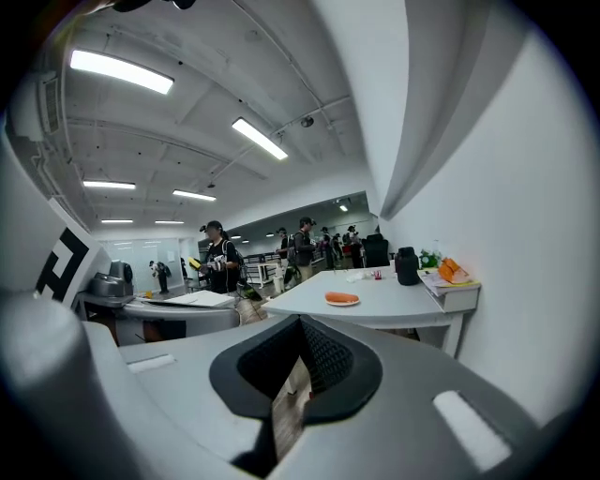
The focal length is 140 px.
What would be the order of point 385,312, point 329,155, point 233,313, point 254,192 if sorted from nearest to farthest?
point 233,313 < point 385,312 < point 329,155 < point 254,192

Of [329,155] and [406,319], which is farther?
[329,155]

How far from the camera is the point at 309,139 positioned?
98.17 inches

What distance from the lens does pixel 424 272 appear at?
54.2 centimetres

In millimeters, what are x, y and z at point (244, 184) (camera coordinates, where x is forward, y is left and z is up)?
(4424, 1896, 1991)

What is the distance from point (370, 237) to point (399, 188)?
1698 mm

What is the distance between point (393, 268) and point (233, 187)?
5.091 metres

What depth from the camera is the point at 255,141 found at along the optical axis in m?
1.851

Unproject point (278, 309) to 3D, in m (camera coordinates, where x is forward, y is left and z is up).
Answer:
(0.714, 0.114, -0.359)

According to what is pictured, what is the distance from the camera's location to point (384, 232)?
8.908 feet

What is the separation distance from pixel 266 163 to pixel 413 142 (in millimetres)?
3543

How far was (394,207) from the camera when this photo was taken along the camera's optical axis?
67.66 inches

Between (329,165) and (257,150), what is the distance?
1.753 meters

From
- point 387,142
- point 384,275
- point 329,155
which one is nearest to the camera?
point 387,142

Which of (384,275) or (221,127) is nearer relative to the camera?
(384,275)

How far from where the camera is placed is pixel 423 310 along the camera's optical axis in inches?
15.91

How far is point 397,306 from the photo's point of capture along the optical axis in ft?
1.653

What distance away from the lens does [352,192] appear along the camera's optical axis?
9.891 ft

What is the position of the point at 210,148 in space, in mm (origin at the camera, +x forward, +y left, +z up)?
(2322, 1851, 1949)

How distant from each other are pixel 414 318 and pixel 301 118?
8.558 feet

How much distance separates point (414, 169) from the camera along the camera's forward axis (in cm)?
74.3

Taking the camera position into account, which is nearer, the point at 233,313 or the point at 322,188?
the point at 233,313

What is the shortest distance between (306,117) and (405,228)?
6.572 ft
